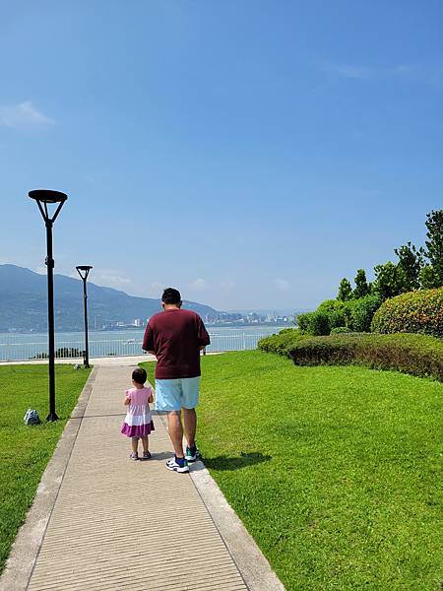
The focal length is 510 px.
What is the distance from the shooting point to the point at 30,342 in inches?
951

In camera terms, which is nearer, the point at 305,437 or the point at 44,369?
the point at 305,437

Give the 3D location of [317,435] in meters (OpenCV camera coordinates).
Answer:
(1.12, 1.64, 6.00)

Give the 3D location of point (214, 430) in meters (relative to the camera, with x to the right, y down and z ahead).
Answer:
(-0.10, 1.84, 6.99)

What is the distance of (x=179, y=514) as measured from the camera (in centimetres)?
411

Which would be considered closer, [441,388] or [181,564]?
[181,564]

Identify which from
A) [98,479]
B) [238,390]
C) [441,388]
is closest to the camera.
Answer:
[98,479]

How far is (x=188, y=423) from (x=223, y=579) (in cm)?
236

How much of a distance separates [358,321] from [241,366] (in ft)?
17.0

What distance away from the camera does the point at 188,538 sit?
144 inches

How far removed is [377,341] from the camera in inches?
407

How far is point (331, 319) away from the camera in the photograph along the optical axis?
1755cm

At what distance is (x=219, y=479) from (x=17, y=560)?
2054 millimetres

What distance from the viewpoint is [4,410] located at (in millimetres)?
9156

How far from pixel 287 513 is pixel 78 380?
11.0 m

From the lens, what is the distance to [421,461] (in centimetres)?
500

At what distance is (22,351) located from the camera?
928 inches

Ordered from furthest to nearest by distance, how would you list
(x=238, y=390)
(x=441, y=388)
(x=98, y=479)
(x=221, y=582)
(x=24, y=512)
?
(x=238, y=390) → (x=441, y=388) → (x=98, y=479) → (x=24, y=512) → (x=221, y=582)

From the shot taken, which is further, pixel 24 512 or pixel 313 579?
pixel 24 512

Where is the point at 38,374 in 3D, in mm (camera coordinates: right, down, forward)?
(-5565, 2415, 15664)

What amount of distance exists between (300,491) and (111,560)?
181 cm

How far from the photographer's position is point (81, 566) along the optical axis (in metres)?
3.27

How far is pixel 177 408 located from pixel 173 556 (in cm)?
195
